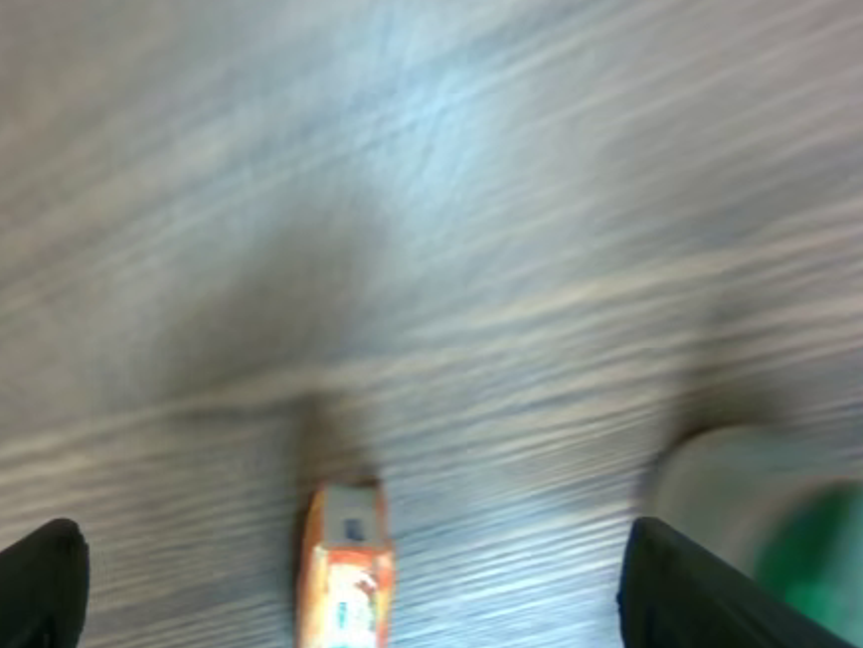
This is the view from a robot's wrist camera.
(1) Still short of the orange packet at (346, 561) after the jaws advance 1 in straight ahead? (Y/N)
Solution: Y
